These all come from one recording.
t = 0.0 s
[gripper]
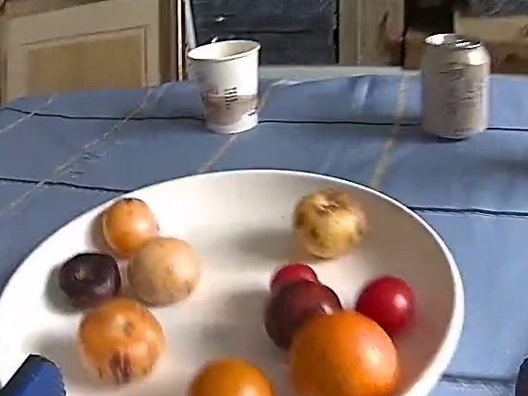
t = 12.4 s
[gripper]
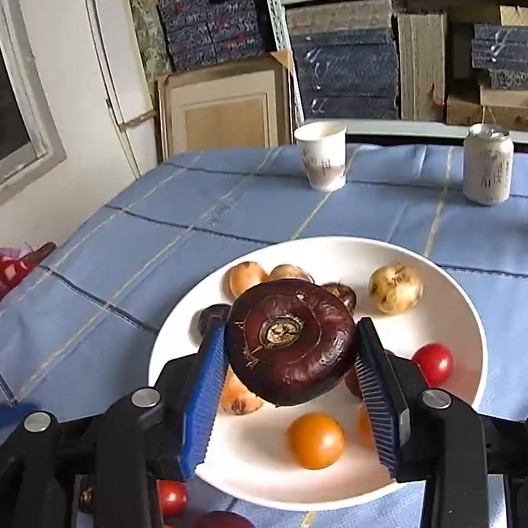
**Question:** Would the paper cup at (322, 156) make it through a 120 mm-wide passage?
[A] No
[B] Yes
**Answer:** [B] Yes

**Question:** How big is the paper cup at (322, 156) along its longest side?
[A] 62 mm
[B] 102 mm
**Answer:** [B] 102 mm

